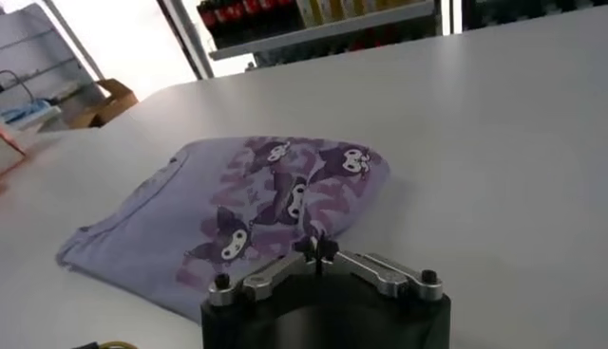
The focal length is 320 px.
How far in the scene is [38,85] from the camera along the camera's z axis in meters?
2.59

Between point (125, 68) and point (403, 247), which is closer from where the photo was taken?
point (403, 247)

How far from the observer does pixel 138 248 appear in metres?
0.30

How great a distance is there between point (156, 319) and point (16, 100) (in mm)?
3230

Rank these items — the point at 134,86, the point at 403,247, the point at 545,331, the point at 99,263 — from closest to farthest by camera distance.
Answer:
the point at 545,331, the point at 403,247, the point at 99,263, the point at 134,86

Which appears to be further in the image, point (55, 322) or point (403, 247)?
point (55, 322)

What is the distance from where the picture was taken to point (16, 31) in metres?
2.46

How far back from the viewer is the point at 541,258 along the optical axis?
0.19 meters

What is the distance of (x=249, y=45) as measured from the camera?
47.98 inches

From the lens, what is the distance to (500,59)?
38.0 centimetres

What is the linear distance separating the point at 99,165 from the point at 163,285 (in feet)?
1.29

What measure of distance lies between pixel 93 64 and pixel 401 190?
319.9 centimetres

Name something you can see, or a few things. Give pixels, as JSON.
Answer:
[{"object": "shirt", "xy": [248, 203]}]

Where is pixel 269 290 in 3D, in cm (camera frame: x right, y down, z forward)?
(-1.9, 5.6, 15.6)

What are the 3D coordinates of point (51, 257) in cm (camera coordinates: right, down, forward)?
(-30.0, 9.3, 36.7)

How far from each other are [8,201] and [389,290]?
69.5 cm

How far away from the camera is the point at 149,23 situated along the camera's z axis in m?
2.16

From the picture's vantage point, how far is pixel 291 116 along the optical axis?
0.45m
